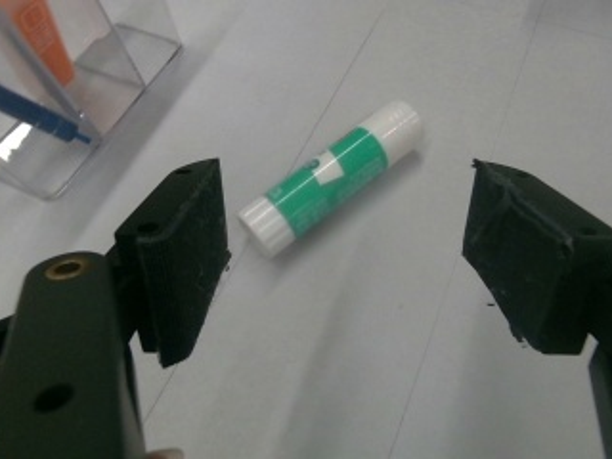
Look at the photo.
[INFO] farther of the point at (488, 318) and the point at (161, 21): The point at (161, 21)
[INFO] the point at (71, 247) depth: 8 inches
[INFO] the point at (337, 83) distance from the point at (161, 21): 4 inches
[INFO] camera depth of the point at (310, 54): 10 inches
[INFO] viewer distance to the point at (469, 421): 6 inches
